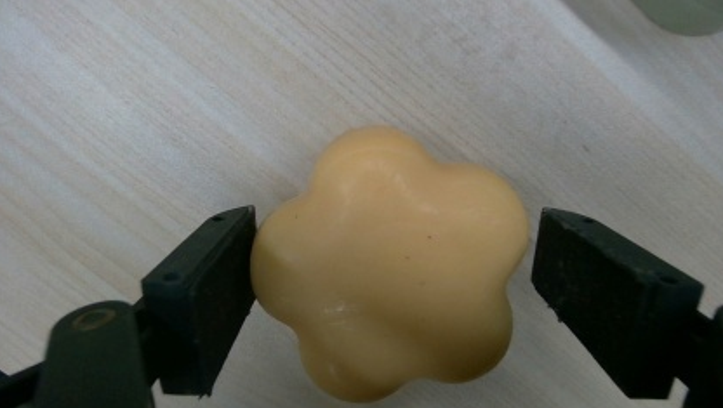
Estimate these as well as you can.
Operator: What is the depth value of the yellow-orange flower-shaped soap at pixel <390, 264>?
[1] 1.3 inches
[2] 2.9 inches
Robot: 2
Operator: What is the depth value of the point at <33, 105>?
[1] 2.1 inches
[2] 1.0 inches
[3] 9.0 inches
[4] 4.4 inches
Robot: 4
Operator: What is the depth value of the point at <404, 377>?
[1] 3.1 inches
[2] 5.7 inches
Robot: 1
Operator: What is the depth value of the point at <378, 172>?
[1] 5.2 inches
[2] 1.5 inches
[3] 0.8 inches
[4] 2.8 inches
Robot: 4
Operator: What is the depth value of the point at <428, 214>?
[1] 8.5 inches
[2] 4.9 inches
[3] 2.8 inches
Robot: 3
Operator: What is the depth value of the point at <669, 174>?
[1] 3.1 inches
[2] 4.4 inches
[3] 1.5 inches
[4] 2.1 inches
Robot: 2
